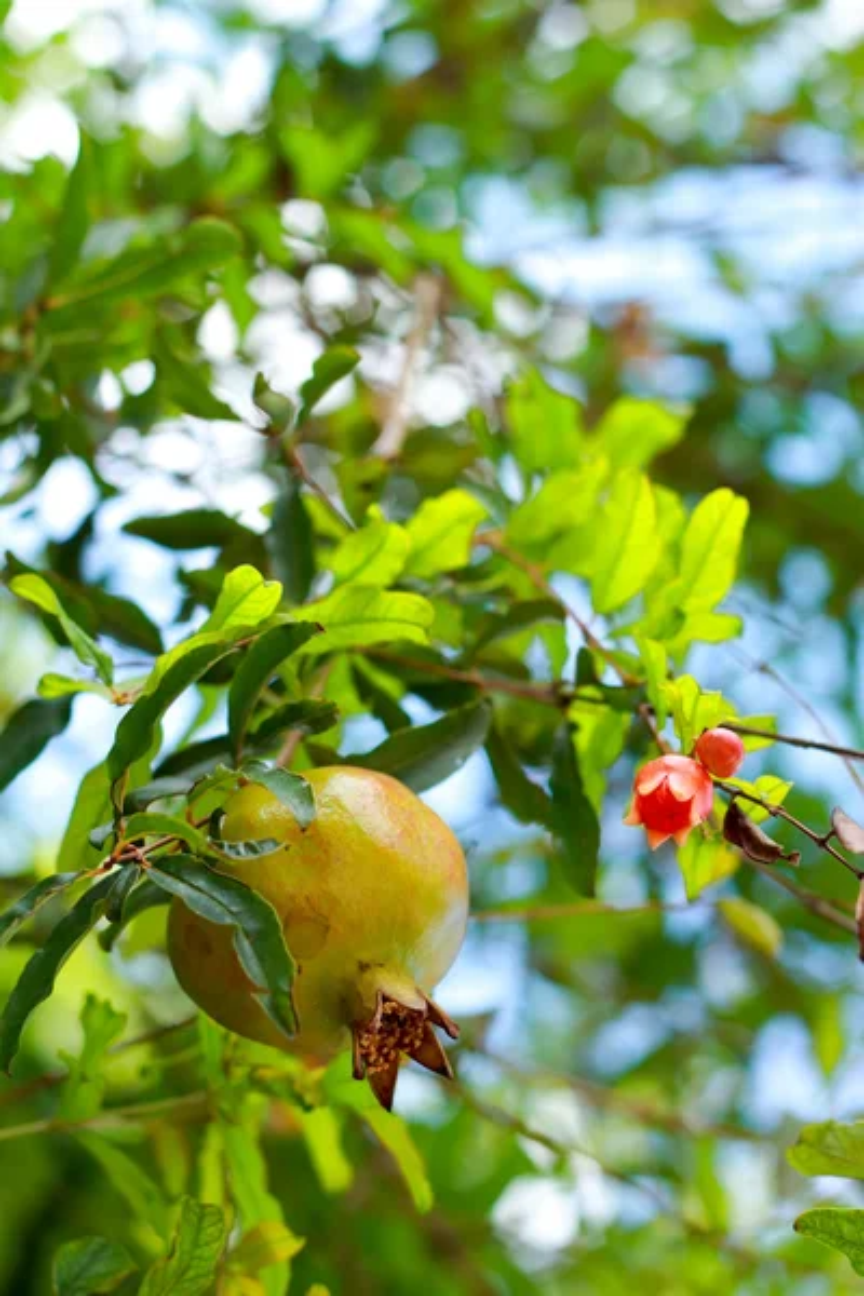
A grasp on the dried crown tip at [398, 1042] requires a jaw opening of about 1 in.
The red flower bud at [670, 798] is roughly 1 in across.
The actual length of the green leaf at [147, 268] is close to 3 in.
Depth-wise, of the green leaf at [147, 268] and the red flower bud at [670, 798], the nearer is the red flower bud.
